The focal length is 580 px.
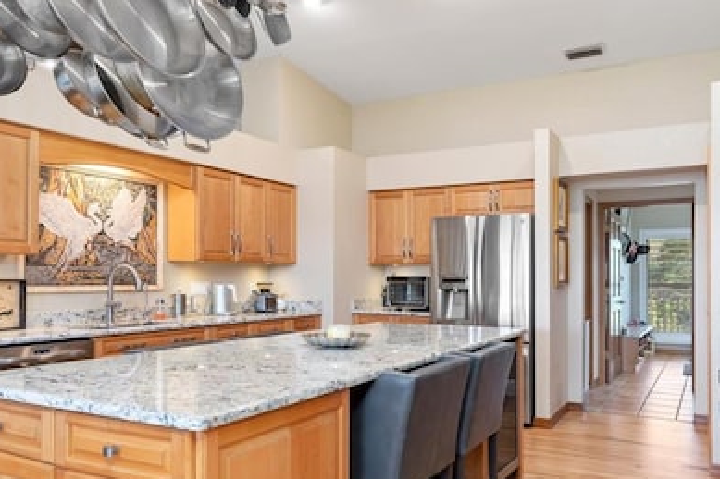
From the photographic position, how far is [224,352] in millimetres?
2517

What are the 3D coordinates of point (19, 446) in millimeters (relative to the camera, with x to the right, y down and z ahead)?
(-946, 588, 1711)

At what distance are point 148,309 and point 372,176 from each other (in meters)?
2.46

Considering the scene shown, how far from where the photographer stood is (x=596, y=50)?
4.93 meters

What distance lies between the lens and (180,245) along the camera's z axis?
489 cm

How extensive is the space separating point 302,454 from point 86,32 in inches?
54.9

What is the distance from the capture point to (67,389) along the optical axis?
1678mm

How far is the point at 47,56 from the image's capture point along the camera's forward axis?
2163 millimetres

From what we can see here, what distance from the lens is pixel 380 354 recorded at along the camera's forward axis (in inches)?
93.3

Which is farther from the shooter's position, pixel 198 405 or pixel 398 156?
pixel 398 156

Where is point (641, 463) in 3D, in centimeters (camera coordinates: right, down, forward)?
(188, 150, 358)

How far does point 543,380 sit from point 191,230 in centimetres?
312

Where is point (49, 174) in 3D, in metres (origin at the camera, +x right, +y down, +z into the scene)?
(-2.05, -0.42, 4.17)

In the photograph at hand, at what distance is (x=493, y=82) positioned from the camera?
578 cm

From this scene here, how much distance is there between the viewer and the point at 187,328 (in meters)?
4.25

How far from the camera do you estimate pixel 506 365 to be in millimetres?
2730

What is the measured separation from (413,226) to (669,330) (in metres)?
7.02

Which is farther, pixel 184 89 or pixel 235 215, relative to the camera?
pixel 235 215

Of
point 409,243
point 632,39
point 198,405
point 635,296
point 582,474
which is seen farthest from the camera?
point 635,296

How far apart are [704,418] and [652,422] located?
1.37 ft

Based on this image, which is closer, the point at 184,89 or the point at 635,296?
the point at 184,89

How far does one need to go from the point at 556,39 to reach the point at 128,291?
4048 millimetres

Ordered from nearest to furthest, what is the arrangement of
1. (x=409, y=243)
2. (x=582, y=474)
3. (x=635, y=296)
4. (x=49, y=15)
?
(x=49, y=15) < (x=582, y=474) < (x=409, y=243) < (x=635, y=296)
